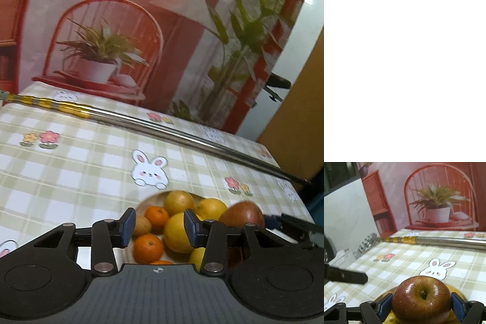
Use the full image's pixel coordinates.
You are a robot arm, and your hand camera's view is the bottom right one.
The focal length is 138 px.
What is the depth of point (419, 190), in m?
0.700
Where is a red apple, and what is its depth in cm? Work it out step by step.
Location: (421, 301)
Opposite edges: (391, 304), (451, 300)
Size in pixels = √((451 − 391)² + (304 − 300)²) = 60 px
Real size ≈ 5.5 cm
Depth = focal length × real size / size in pixels = 138 × 5.5 / 60 = 12.7 cm
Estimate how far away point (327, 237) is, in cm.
134.1
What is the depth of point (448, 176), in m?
0.583
